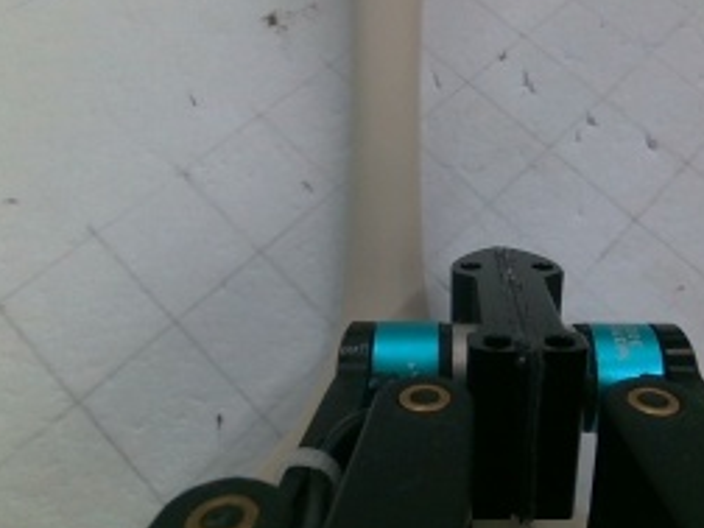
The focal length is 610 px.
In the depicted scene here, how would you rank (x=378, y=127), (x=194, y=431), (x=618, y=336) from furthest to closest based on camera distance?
(x=378, y=127)
(x=194, y=431)
(x=618, y=336)

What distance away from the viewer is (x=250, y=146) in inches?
5.05

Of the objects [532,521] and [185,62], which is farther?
[185,62]

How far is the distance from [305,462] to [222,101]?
0.296 feet

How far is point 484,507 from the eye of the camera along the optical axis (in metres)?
0.07

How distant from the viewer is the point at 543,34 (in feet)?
0.46

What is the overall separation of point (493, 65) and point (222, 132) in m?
0.06

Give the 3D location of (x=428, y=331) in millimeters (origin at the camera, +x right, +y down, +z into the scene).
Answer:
(10, 9, 81)

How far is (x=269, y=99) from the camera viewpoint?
13.3 centimetres

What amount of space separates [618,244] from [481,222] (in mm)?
28

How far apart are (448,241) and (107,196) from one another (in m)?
0.07

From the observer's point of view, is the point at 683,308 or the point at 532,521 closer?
the point at 532,521

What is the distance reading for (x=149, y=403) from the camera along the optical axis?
0.11 m

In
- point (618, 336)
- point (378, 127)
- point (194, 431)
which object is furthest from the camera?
point (378, 127)

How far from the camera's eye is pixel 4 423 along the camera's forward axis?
10.8cm

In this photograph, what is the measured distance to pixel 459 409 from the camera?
6.4cm

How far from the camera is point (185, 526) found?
0.184 ft

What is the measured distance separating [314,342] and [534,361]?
0.05 metres

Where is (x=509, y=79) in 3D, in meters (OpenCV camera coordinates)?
(0.036, -0.042, 0.134)

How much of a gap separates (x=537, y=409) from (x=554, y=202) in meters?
0.06

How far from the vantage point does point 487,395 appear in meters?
0.07

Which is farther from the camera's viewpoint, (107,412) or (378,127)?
(378,127)

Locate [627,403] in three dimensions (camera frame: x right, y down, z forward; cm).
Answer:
(3.1, 1.6, 6.4)
